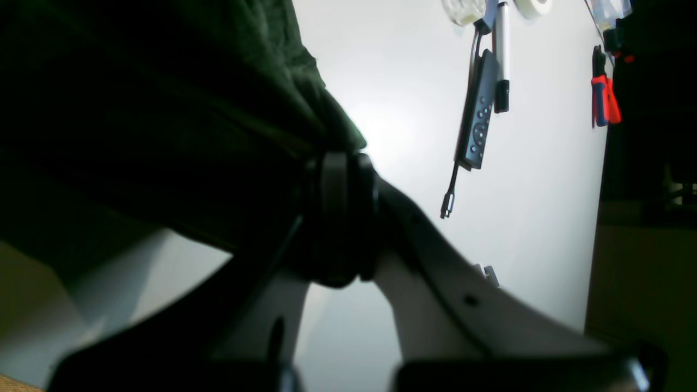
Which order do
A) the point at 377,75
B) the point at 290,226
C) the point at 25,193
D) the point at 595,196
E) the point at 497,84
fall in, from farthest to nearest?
the point at 595,196 → the point at 497,84 → the point at 377,75 → the point at 25,193 → the point at 290,226

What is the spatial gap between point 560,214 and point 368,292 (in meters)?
0.457

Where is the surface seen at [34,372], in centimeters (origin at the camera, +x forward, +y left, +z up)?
(14.8, 16.1, -9.0)

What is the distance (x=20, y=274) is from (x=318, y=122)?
0.167 metres

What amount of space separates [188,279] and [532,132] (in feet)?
1.658

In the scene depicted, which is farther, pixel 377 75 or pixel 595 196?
pixel 595 196

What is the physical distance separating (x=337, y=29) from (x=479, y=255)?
310 millimetres

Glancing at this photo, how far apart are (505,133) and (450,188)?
0.148m

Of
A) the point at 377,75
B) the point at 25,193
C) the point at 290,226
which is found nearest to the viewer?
the point at 290,226

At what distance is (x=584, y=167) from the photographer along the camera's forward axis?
0.611m

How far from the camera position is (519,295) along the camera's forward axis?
1.482 feet

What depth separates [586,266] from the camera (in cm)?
62.9

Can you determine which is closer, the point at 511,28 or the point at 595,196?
the point at 511,28

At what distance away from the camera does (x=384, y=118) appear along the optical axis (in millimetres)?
285

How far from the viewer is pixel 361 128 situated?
268 mm

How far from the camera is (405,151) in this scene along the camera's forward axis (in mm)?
303

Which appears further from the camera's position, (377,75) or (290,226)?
(377,75)

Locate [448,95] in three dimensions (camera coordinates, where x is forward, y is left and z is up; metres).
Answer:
(0.345, -0.115, 0.118)

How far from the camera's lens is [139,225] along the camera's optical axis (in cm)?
17.3

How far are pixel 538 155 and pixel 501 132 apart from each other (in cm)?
12.2

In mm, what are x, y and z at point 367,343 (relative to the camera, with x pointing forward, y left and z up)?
(275, -17, -135)

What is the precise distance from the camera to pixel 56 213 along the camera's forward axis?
0.152 meters

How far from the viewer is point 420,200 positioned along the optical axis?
317mm
